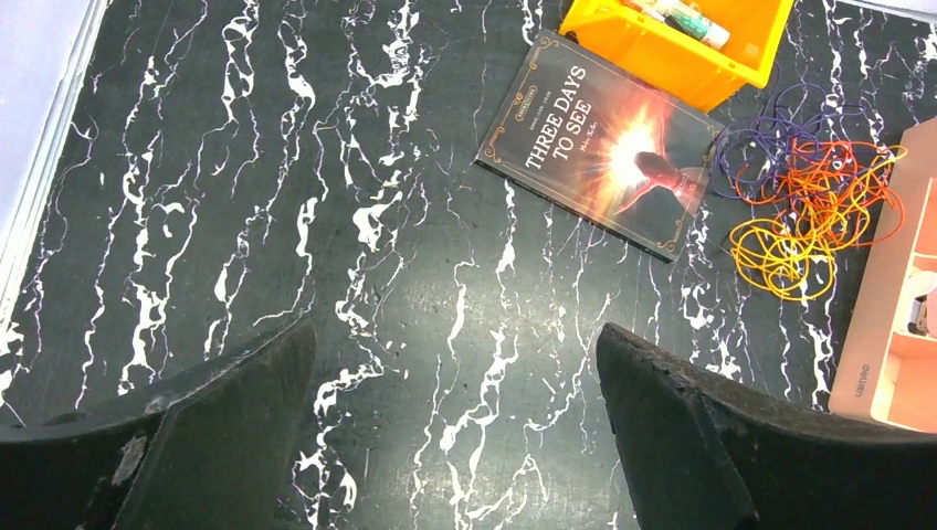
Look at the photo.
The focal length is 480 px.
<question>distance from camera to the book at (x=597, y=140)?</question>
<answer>44.8 cm</answer>
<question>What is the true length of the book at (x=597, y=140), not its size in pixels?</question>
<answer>20.8 cm</answer>
